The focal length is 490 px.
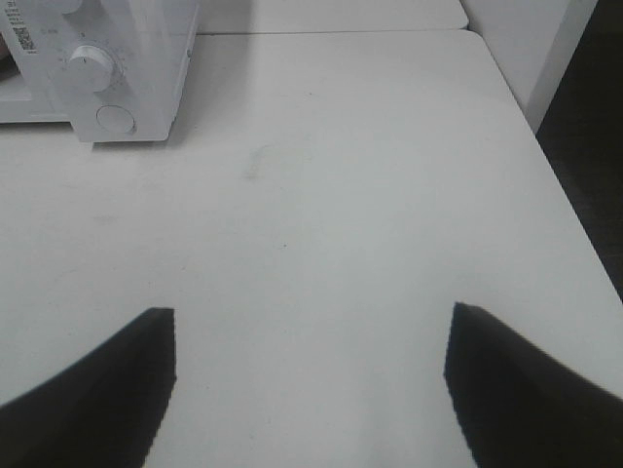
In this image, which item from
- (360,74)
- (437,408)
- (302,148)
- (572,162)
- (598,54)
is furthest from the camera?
(598,54)

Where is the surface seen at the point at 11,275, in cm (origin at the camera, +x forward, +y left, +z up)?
(42.3, 25.9, -5.2)

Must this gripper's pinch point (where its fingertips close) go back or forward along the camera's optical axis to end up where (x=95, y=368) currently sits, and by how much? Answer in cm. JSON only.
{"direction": "back", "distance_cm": 3.4}

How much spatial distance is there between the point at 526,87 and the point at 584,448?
584mm

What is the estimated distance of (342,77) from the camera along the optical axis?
0.618 metres

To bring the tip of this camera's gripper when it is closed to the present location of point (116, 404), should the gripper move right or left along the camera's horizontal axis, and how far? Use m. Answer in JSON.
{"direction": "left", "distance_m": 0.034}

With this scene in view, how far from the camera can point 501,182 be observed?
50.0 cm

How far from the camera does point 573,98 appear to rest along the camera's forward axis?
5.641 ft

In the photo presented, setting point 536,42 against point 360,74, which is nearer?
point 536,42

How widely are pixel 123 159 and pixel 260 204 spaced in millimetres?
162

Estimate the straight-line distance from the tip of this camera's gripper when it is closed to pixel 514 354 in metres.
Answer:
0.048

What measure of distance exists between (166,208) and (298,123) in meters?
0.181

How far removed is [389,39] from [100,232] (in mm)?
458

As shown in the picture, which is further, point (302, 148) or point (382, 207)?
point (302, 148)

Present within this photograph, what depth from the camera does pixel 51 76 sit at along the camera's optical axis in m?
0.451

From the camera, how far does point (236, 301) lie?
16.00 inches

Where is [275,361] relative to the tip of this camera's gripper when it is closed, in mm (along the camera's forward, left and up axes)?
(252, 27, -80)

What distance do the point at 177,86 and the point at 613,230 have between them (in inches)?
49.51

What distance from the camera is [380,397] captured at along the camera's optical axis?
1.163 ft

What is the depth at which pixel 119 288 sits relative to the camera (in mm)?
415

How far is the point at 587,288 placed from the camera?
0.418 metres

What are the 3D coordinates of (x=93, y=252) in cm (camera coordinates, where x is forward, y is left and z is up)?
(44.0, 19.5, -3.3)

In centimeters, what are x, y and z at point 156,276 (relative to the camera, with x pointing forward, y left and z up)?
(42.3, 13.4, -5.3)

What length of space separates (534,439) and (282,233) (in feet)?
1.244

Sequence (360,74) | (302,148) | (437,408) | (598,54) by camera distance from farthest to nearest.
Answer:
(598,54) → (360,74) → (302,148) → (437,408)

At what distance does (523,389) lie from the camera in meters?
0.084
